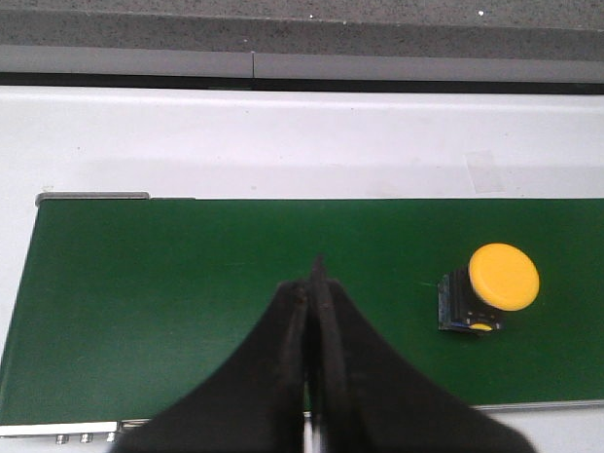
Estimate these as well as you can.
So how far away from us is point (498, 105) in this picture?
Options: 34.5 centimetres | 50.6 centimetres | 74.1 centimetres | 23.6 centimetres
Answer: 50.6 centimetres
Between point (163, 261) and point (367, 94), which is further from where the shot was taken?
Options: point (163, 261) | point (367, 94)
Answer: point (367, 94)
What is the distance between the camera and point (466, 52)?
Options: 44.7 centimetres | 88.7 centimetres | 176.2 centimetres
Answer: 44.7 centimetres
Depth of point (183, 63) from the viewer?
Options: 13.8 centimetres | 45.8 centimetres | 25.2 centimetres | 7.6 centimetres
Answer: 45.8 centimetres
How far is point (154, 139) from where the picture was taken?
Options: 26.1 centimetres | 45.2 centimetres | 15.1 centimetres | 8.7 centimetres
Answer: 45.2 centimetres
How far is point (291, 422) from where the picture was taken?
Options: 4.2 centimetres | 7.1 centimetres
Answer: 7.1 centimetres
